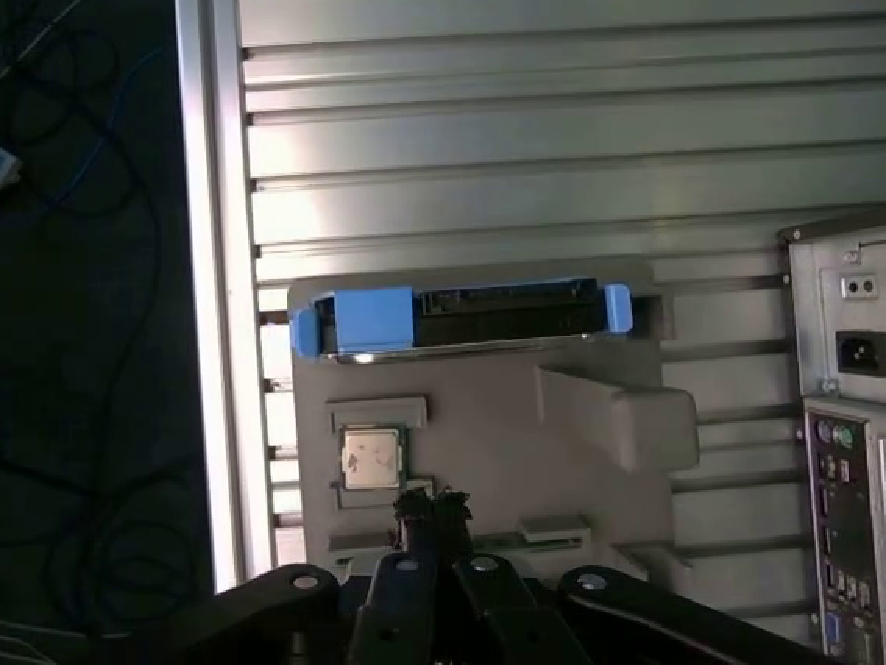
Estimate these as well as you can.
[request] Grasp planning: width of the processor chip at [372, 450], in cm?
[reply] The breadth of the processor chip at [372, 450] is about 3.3 cm.
